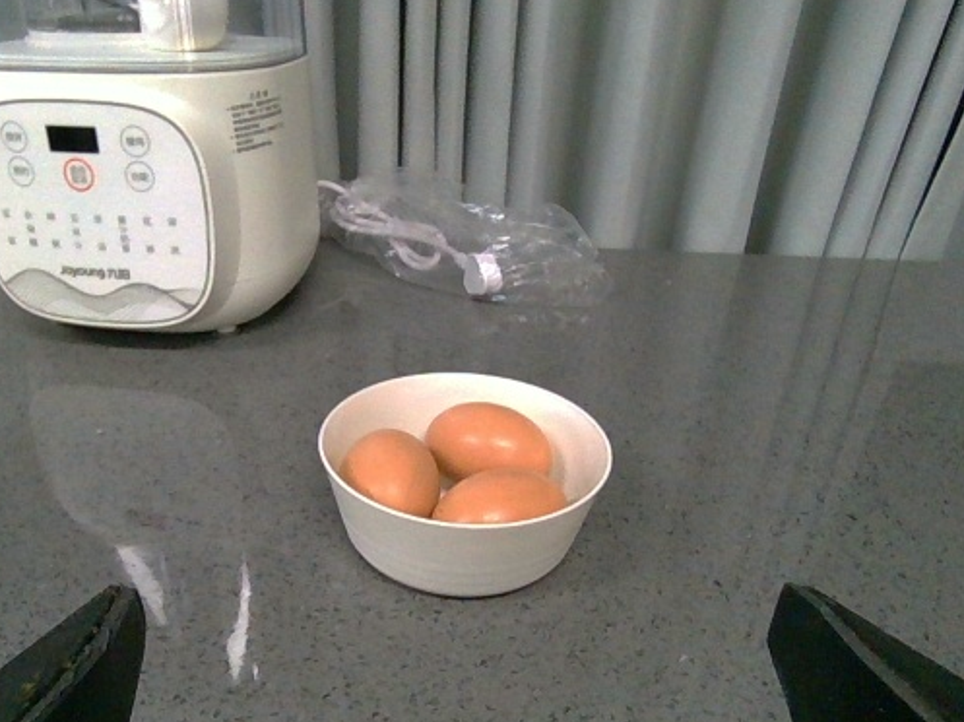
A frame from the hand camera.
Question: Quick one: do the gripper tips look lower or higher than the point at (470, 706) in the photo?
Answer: higher

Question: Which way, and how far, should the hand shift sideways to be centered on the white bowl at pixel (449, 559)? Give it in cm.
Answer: right by 1.7 cm

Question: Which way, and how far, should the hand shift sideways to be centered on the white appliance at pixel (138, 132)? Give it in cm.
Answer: left by 14.2 cm

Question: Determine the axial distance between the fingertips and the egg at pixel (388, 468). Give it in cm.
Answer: approx. 18.5 cm

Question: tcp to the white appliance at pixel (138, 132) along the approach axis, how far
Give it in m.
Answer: approx. 0.371 m

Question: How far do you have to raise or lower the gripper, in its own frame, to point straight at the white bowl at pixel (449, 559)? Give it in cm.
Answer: down by 11.1 cm

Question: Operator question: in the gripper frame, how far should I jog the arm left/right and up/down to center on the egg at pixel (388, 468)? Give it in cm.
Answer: left by 0.5 cm; down by 9.7 cm

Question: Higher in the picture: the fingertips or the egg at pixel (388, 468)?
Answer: the egg at pixel (388, 468)

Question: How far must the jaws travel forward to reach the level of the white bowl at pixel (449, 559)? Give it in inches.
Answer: approx. 5.8 in

